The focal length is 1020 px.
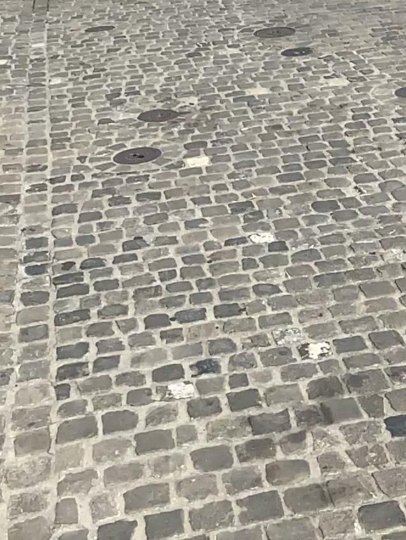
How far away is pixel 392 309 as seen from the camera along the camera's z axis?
2.98 m

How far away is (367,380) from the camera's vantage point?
2.65m

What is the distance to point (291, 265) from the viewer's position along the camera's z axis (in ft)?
10.8

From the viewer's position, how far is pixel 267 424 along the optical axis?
8.31ft

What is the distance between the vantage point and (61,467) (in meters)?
2.47

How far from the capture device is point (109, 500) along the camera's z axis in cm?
234

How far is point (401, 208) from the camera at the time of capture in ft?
11.8
